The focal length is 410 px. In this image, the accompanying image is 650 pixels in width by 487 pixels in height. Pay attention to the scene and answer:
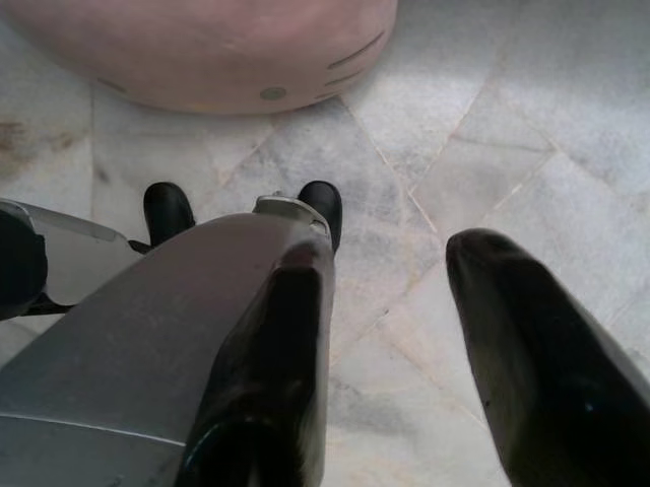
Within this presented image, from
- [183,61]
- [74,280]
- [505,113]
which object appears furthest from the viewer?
[505,113]

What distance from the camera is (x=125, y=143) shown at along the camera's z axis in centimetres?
61.0

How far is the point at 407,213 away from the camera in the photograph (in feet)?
1.946

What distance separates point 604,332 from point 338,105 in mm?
566

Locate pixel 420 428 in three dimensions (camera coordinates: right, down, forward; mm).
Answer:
(153, 313, 649)

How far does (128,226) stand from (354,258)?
352 millimetres

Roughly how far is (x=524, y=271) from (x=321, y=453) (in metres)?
0.047

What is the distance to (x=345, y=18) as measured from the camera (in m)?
0.355

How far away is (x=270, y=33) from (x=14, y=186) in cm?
52.5

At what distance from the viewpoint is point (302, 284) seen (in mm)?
72

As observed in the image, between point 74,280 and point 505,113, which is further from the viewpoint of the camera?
point 505,113

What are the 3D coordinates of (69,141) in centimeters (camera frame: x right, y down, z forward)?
(-38.4, -13.7, 61.3)

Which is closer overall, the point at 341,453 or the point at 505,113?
the point at 505,113

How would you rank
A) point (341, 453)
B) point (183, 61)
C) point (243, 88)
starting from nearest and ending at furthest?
point (183, 61), point (243, 88), point (341, 453)

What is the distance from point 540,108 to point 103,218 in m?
0.670

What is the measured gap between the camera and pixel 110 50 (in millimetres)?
353

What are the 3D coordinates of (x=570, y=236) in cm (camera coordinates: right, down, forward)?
(36.8, 0.6, 61.2)

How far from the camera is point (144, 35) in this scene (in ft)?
1.110

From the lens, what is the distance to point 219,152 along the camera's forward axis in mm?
605

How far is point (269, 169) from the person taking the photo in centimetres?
61.0

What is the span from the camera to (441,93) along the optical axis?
58.8 cm

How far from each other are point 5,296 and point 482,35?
0.626m

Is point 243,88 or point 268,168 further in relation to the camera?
point 268,168
